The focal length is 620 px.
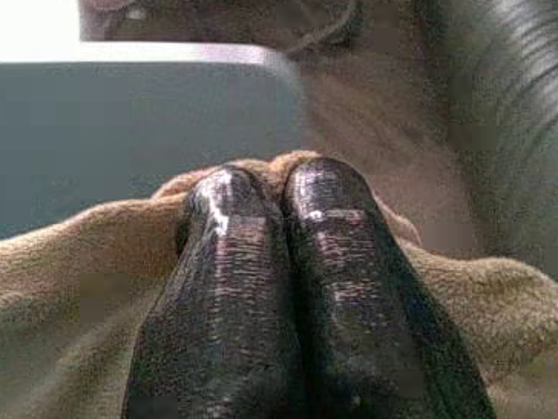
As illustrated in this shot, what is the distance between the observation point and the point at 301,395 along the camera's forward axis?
0.197ft

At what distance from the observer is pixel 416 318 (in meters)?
0.066

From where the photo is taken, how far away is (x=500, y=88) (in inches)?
29.18

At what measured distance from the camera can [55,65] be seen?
1.047ft

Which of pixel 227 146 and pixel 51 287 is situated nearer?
pixel 51 287

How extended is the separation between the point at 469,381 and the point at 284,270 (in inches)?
0.83

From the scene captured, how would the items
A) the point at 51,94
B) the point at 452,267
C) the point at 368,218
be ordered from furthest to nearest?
the point at 51,94
the point at 452,267
the point at 368,218

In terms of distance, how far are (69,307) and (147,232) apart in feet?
0.060

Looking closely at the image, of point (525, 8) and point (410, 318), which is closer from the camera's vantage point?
point (410, 318)

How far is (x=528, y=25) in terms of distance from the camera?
0.726 meters

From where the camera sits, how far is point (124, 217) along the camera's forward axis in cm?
10.6

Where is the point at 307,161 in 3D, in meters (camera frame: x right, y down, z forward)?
(0.004, -0.007, 0.094)

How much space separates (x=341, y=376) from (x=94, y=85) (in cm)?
29.6

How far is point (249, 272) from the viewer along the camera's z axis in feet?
0.215

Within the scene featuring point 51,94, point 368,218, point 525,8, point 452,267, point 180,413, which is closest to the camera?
point 180,413

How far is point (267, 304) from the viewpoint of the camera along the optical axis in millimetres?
63

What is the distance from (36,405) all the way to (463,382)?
0.221 feet

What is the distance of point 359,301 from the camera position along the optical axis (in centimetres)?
6.6

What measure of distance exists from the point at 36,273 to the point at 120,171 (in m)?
0.260

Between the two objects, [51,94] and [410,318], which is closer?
[410,318]

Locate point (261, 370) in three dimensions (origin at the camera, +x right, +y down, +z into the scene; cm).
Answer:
(-0.2, 1.4, 5.8)

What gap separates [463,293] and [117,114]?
272 mm

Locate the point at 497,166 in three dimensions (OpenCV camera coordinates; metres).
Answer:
(0.252, -0.050, 0.742)
